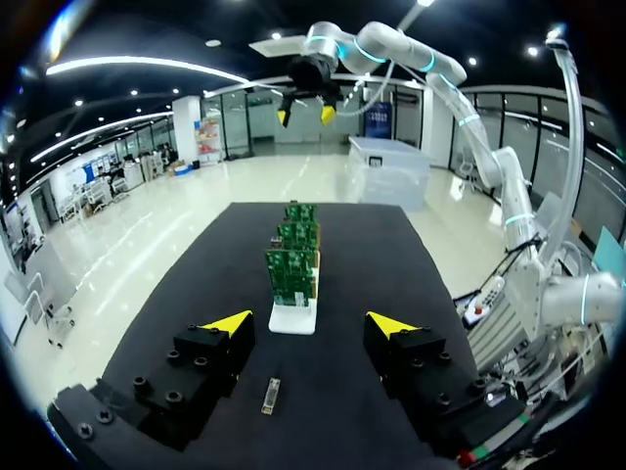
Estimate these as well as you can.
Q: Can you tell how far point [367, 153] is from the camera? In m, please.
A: roughly 2.143m
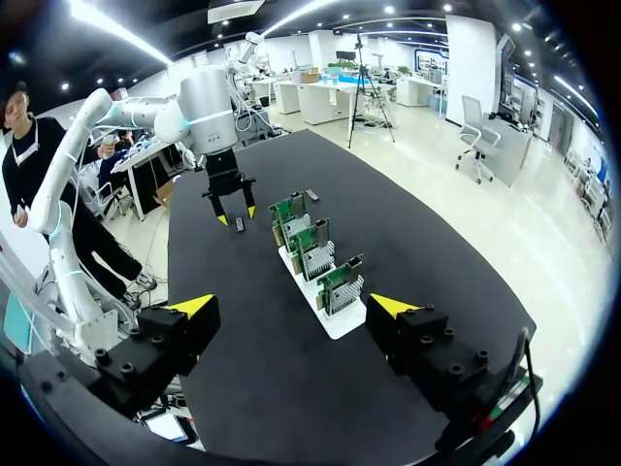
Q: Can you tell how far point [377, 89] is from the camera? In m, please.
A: roughly 2.335m
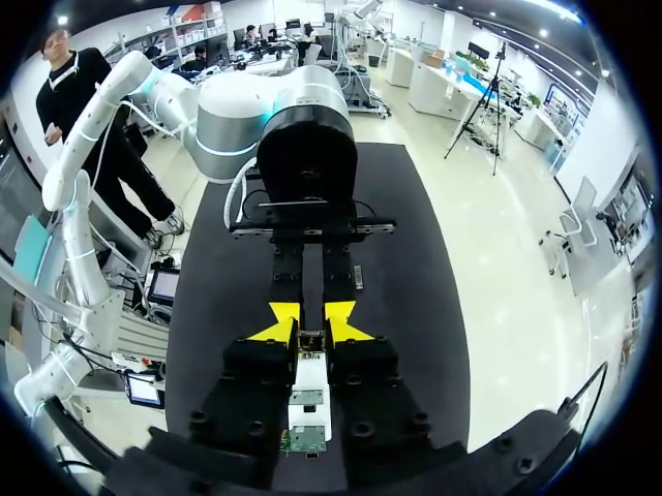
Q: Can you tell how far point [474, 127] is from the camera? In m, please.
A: roughly 2.312m
